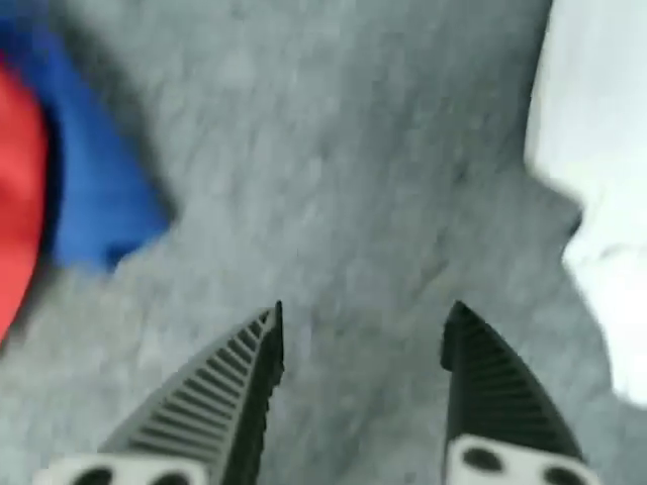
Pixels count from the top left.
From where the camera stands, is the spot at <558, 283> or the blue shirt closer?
The blue shirt
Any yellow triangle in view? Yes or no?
No
